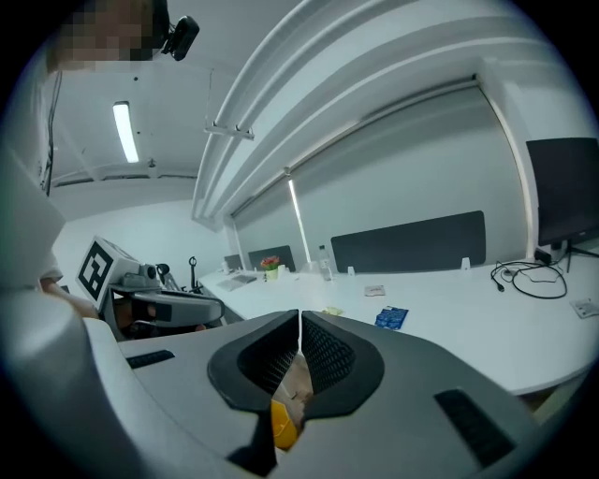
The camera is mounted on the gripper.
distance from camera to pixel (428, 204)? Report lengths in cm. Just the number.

67

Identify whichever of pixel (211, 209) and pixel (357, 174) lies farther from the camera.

pixel (211, 209)

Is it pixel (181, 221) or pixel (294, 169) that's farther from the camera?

pixel (181, 221)

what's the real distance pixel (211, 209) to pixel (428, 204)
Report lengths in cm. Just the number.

329

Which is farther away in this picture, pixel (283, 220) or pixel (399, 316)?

pixel (283, 220)

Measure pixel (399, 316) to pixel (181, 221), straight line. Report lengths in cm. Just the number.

378

